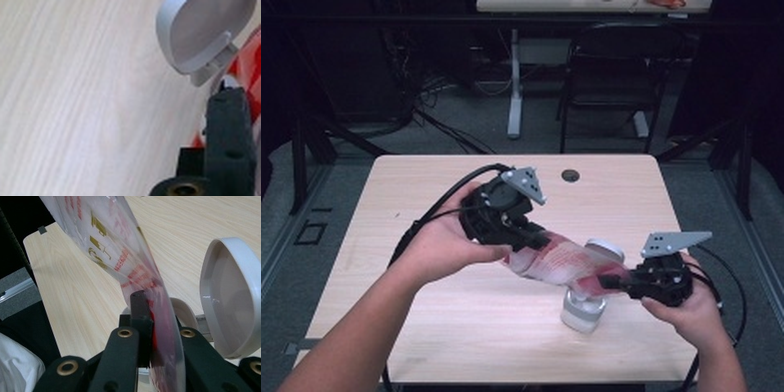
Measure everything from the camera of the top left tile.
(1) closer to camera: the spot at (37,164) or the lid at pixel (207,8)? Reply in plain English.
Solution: The lid at pixel (207,8), I think.
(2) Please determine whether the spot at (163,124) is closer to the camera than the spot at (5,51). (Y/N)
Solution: Y.
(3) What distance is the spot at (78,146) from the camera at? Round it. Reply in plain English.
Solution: The spot at (78,146) sits about 41cm away.
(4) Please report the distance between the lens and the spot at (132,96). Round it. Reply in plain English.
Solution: That's 42cm.
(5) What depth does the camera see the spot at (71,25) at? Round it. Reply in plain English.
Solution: Roughly 46cm from the viewpoint.
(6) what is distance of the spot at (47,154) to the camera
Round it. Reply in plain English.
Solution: Somewhere near 41cm.
